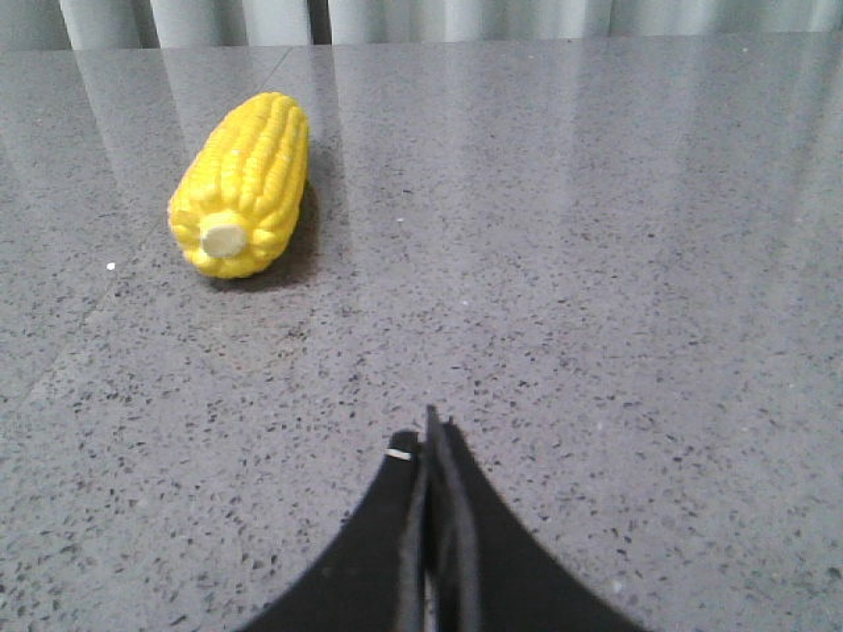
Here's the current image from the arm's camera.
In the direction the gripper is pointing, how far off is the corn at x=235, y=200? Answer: 5.7 in
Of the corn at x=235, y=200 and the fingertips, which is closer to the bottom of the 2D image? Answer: the fingertips
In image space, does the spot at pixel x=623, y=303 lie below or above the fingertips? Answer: above
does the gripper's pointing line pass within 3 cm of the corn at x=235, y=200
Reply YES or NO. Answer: NO
